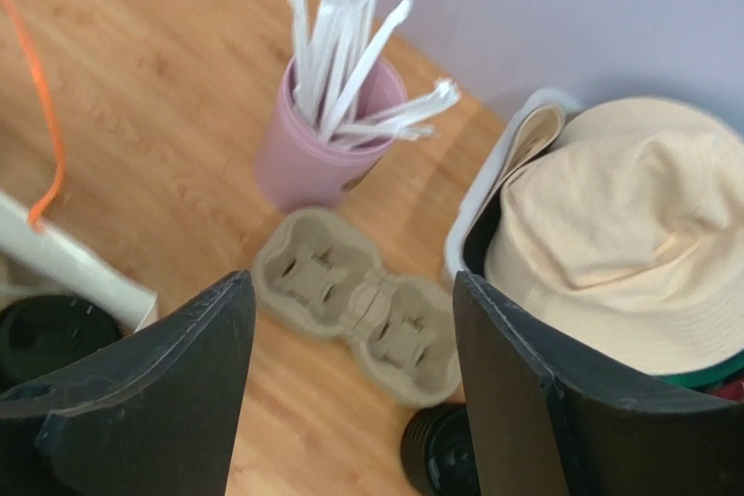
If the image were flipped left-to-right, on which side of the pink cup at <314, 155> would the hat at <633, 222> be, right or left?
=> left
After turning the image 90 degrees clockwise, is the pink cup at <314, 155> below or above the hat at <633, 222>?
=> above
